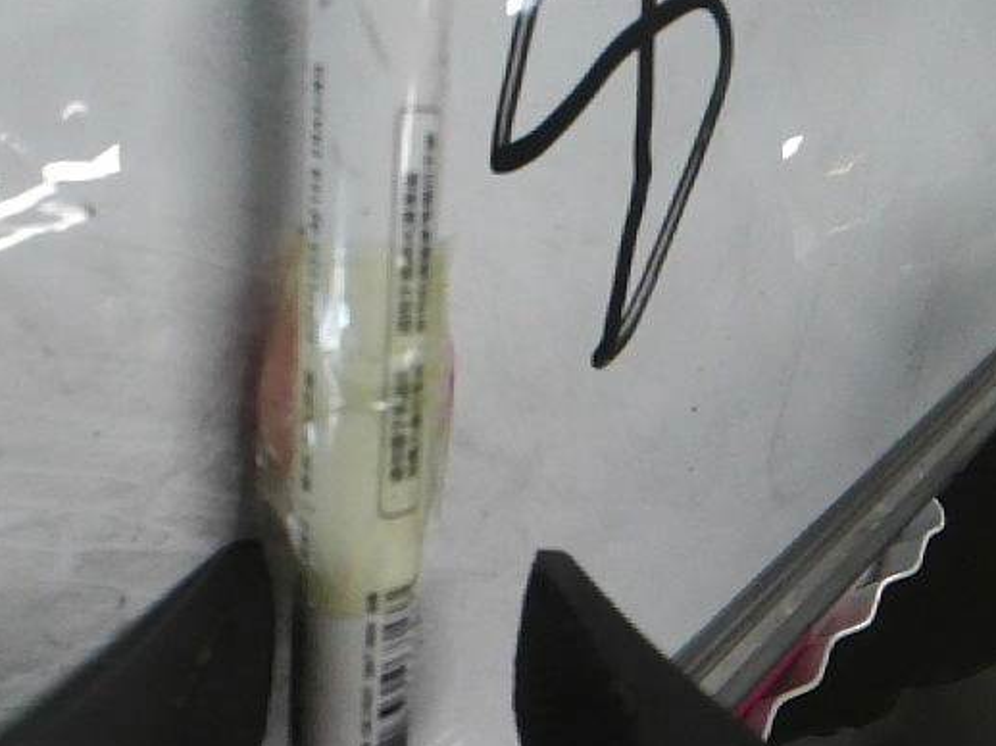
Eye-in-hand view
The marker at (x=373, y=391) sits 3.1 cm from the gripper's fingertips.
